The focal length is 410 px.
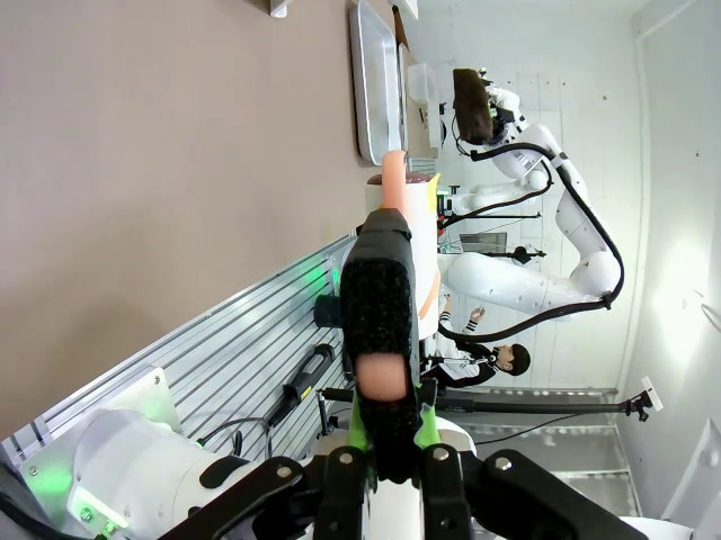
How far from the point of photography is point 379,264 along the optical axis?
99mm

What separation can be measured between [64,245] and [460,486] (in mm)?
266

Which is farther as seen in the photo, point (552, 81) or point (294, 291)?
point (552, 81)

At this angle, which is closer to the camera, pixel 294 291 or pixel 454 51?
pixel 294 291

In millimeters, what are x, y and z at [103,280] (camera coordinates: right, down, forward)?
(-185, 3, 255)

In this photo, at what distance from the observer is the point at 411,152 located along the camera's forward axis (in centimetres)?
219.8

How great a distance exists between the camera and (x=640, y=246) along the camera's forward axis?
11.437 ft

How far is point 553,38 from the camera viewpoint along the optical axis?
3258mm

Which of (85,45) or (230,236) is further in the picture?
(230,236)

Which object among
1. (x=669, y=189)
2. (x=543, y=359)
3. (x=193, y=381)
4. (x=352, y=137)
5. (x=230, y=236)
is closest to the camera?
(x=230, y=236)

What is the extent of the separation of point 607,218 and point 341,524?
4316 millimetres

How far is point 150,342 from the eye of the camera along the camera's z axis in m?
0.30

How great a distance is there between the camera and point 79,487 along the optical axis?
0.32m

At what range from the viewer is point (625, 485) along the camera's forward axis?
282.1cm

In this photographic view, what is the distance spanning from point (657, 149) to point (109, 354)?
4.33 meters

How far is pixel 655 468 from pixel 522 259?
237.0 cm

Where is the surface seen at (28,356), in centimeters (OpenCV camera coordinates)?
(-20.7, 5.0, 19.2)

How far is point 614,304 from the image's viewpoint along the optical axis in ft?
12.22

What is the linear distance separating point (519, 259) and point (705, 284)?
1.63 metres

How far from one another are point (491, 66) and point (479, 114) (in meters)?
3.43

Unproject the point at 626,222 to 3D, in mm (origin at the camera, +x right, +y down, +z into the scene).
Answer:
(2682, -542, 3488)

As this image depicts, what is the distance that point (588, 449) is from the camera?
3306 millimetres

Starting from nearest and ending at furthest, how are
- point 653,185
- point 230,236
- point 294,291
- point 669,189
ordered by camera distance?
point 230,236
point 294,291
point 669,189
point 653,185
